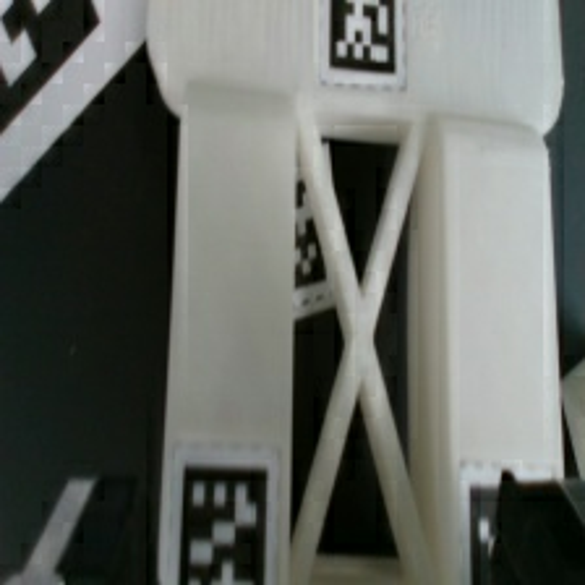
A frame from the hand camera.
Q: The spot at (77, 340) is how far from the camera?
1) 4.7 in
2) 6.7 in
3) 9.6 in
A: 2
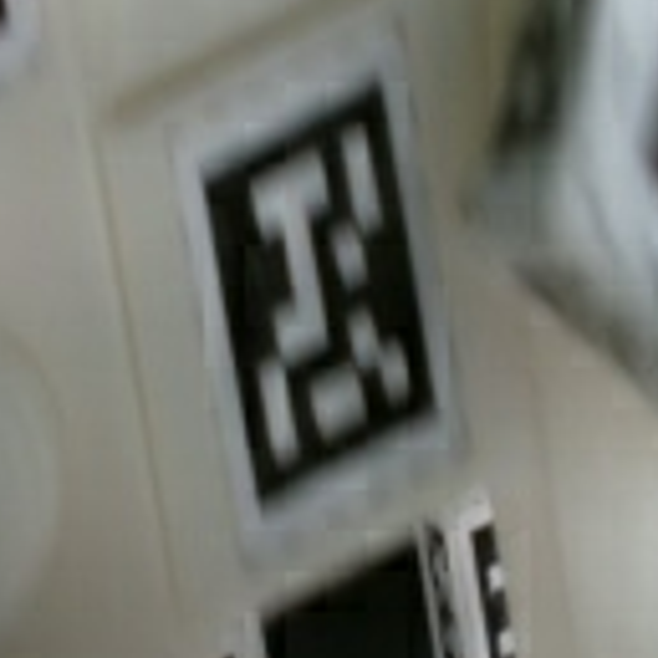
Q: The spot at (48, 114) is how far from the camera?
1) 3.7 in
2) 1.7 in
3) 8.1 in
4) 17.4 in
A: 1
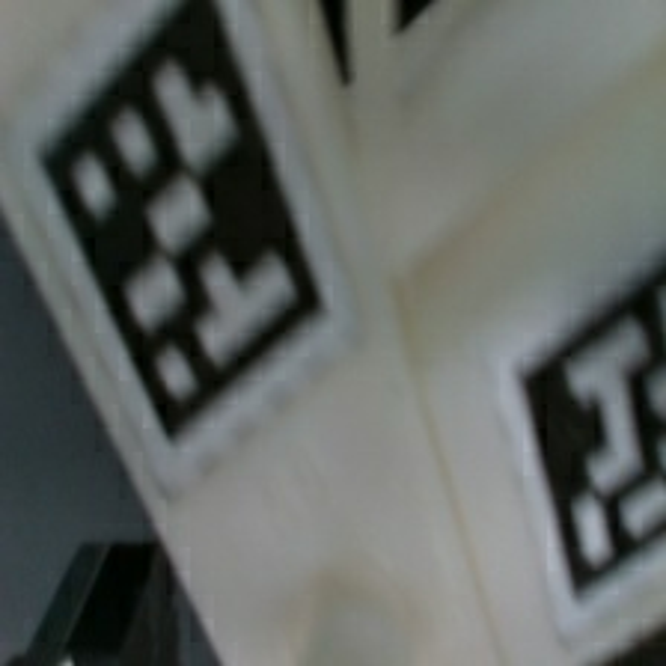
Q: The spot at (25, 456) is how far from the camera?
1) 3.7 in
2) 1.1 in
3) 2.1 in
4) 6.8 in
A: 4
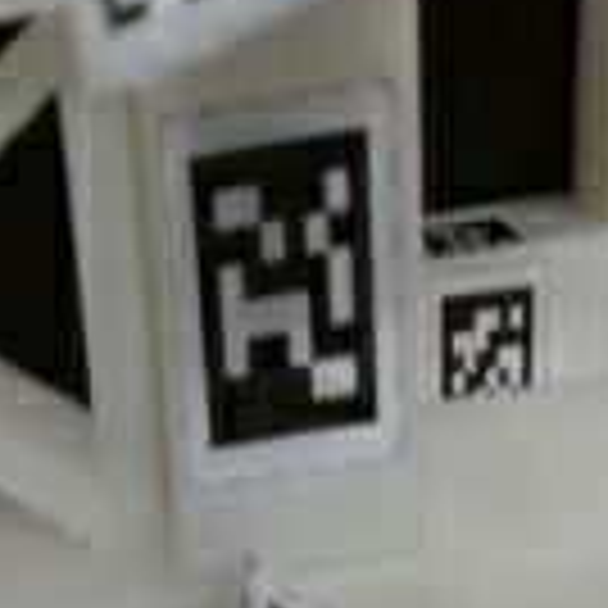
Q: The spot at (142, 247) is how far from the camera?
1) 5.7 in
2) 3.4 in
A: 2
